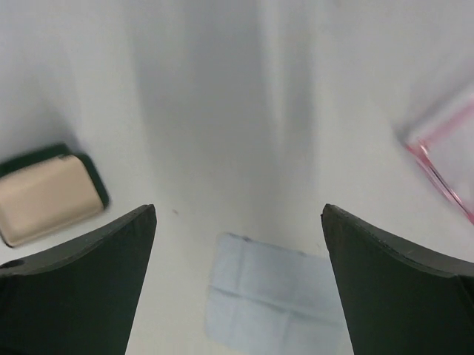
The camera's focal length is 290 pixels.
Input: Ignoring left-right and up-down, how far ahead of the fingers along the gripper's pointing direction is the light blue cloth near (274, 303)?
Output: 0.6 cm.
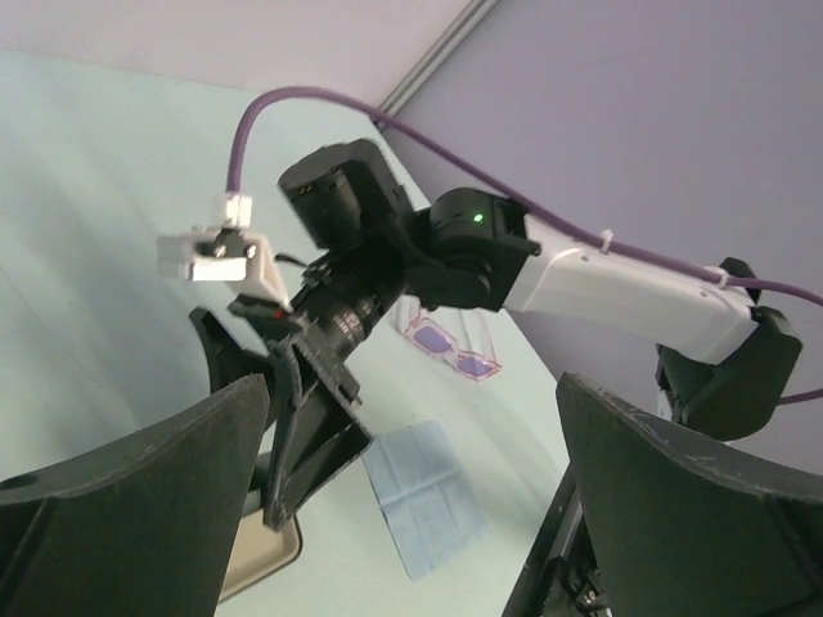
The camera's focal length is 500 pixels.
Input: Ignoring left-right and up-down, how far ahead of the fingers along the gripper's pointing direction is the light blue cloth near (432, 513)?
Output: 8.4 cm.
